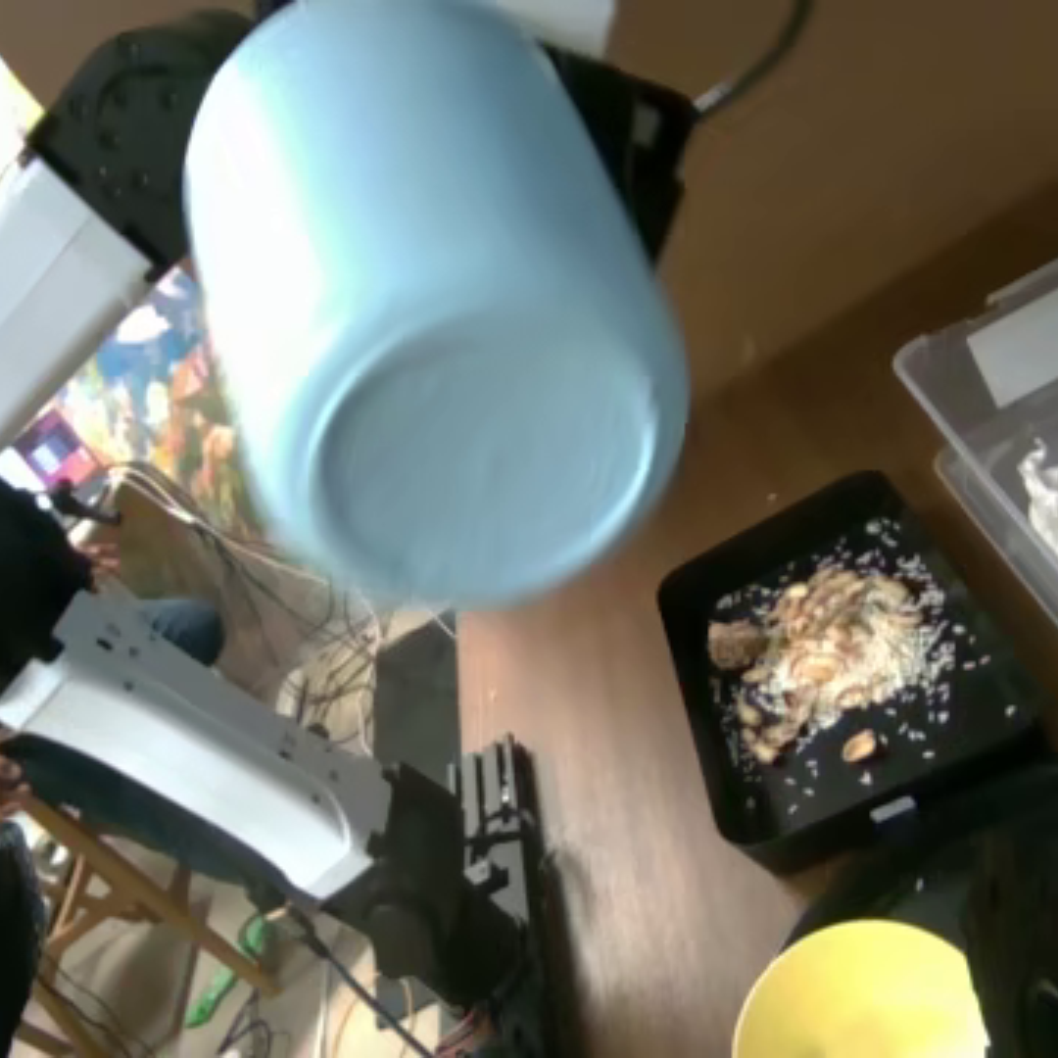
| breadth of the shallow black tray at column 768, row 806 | 19.6 cm |
